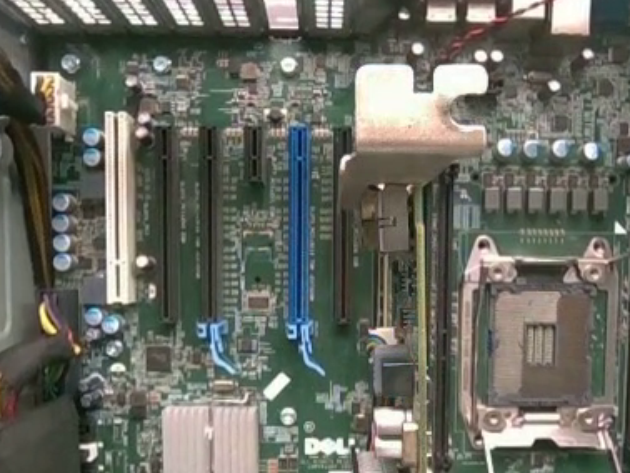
1. Range to the silver-framed open CPU socket? Give it in inches. Answer in JSON.
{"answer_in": 12.1}
